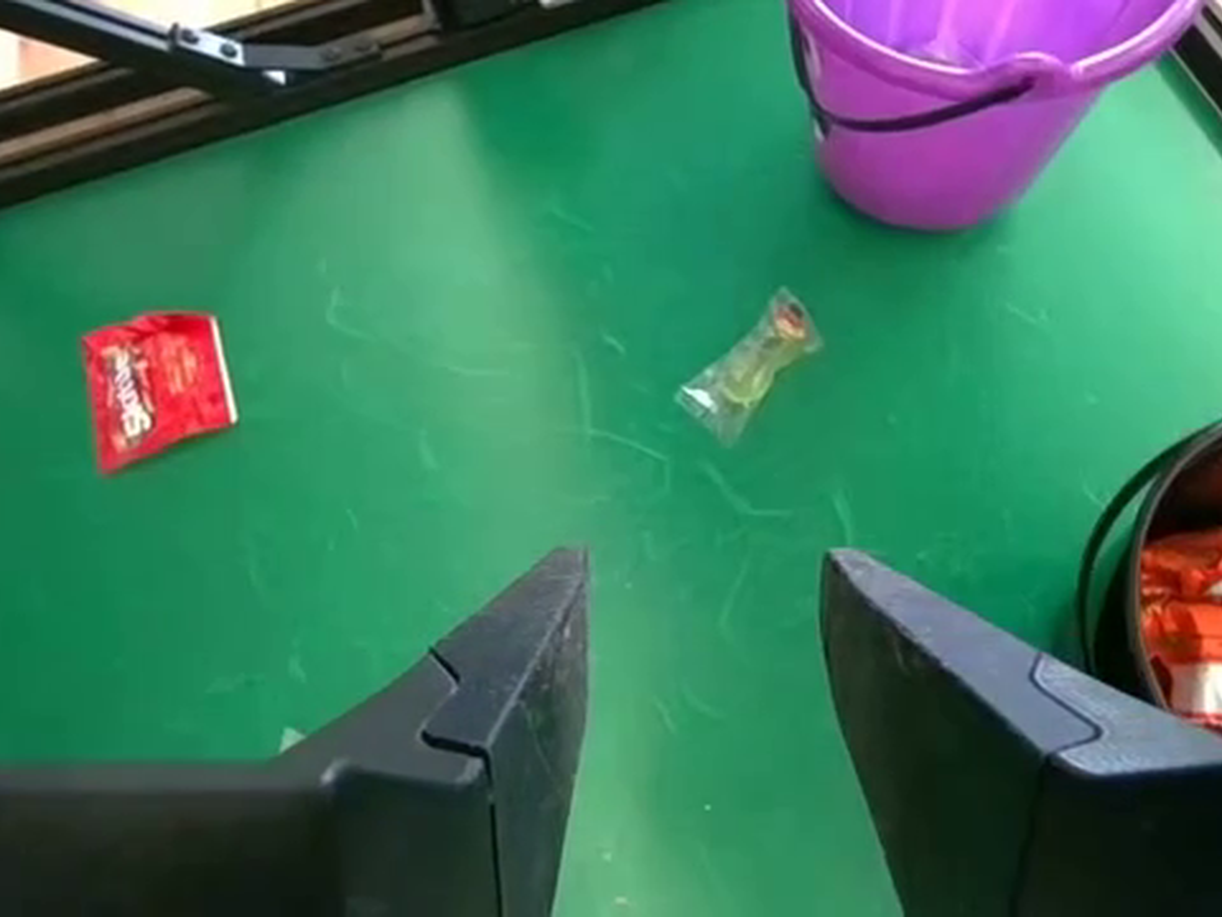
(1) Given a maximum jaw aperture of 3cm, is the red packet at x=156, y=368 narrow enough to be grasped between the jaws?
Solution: no
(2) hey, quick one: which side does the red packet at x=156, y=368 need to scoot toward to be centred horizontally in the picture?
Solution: right
